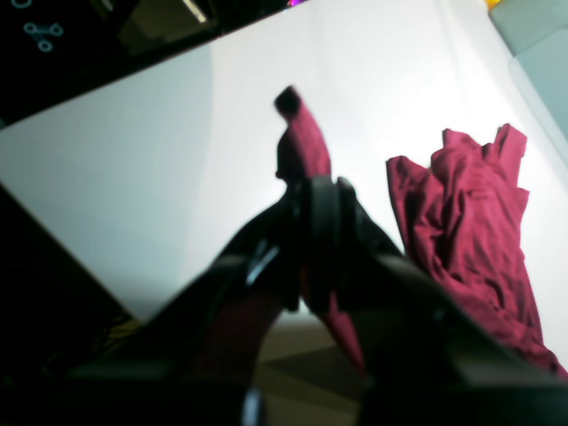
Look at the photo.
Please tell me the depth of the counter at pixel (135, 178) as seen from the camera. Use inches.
10.1 in
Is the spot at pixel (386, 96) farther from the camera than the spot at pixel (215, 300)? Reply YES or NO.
YES
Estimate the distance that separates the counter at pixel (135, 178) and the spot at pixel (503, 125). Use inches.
23.2 in
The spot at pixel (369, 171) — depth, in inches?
14.5 in
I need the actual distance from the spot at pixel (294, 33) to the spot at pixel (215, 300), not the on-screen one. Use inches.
15.1 in
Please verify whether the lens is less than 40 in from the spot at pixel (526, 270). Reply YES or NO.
YES
